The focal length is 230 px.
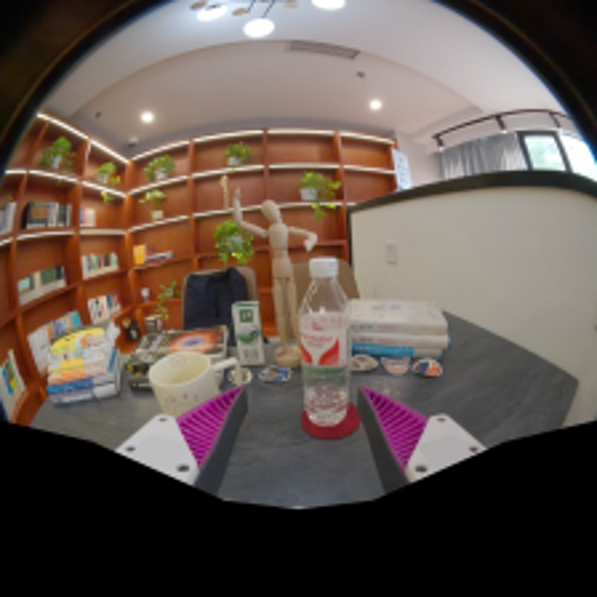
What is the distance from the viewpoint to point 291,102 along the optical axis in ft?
5.412

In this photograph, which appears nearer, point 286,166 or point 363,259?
point 363,259

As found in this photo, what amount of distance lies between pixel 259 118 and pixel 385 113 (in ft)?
4.483

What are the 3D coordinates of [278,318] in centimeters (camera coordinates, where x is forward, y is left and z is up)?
(47.1, 4.3, -4.2)

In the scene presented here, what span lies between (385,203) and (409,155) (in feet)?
6.947

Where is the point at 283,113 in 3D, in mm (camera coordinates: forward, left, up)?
(1844, 162, 1915)

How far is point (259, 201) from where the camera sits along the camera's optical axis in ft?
7.499

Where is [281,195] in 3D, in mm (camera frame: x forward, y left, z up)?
(2306, 194, 1079)

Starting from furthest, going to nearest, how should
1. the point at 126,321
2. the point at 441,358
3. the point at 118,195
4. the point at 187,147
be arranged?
the point at 126,321, the point at 187,147, the point at 118,195, the point at 441,358

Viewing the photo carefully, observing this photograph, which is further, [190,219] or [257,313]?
[190,219]

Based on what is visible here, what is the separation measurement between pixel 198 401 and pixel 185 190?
8.332 ft

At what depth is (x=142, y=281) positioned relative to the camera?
2.250m

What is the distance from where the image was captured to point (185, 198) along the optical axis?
2.140 metres

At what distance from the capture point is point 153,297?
7.609 ft

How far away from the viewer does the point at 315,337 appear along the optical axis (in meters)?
0.248

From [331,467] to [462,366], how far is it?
1.067ft

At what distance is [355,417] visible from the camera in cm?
29.6

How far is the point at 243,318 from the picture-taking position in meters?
0.446

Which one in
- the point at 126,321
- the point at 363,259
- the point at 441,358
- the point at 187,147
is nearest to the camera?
the point at 441,358

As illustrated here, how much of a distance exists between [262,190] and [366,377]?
231.9cm

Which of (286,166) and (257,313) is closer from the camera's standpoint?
(257,313)

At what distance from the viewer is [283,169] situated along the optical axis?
2.177m

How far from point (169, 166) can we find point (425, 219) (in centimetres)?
239.6
